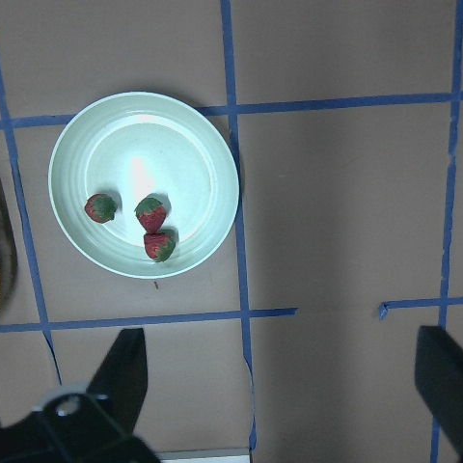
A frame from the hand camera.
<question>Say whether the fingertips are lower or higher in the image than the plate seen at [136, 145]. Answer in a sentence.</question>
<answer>In the image, the fingertips appear lower than the plate seen at [136, 145].</answer>
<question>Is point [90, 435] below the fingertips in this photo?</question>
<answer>Yes.</answer>
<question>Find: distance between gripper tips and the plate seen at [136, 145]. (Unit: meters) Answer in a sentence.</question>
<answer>The gap is 0.368 meters.</answer>
